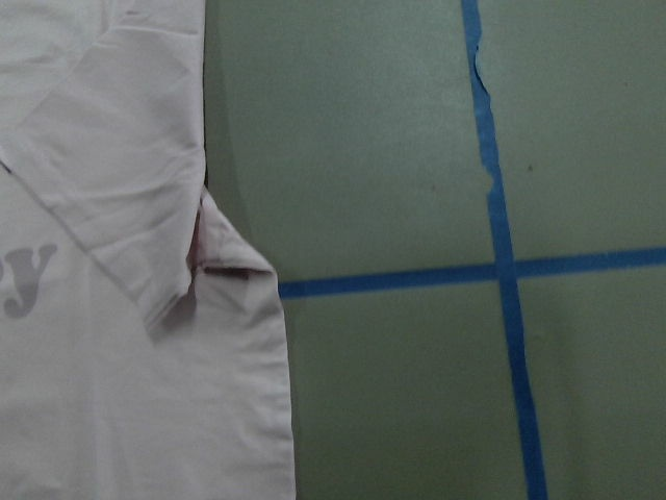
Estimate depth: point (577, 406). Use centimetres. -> Close to 24.9 cm.
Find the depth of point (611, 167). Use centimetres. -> Estimated at 26.6 cm.
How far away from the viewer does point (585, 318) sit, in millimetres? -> Roughly 255 mm from the viewpoint.
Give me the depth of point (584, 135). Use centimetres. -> Roughly 27.1 cm from the viewpoint.
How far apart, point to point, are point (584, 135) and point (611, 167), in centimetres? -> The distance is about 2.3 cm.
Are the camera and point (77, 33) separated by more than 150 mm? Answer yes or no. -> yes
